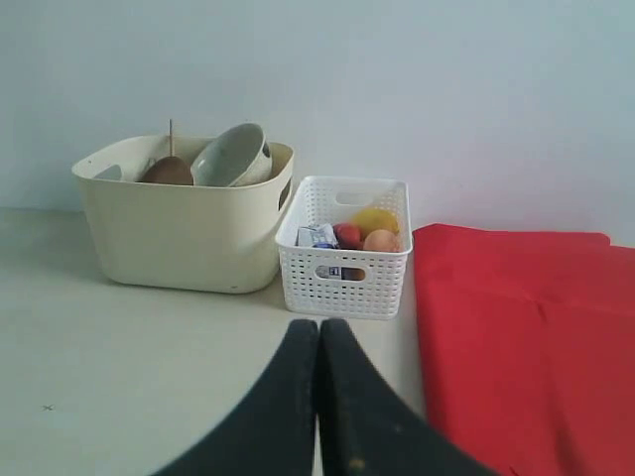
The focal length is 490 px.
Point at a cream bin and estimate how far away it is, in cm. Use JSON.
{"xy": [185, 232], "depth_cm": 54.4}
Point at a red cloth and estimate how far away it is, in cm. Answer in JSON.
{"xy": [517, 326], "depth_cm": 51.2}
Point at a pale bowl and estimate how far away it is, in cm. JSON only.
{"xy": [232, 153], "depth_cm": 63.4}
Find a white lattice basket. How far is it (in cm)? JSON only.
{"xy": [345, 264], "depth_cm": 50.9}
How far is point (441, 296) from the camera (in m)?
0.552
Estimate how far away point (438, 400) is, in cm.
42.0
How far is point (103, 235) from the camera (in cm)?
56.9
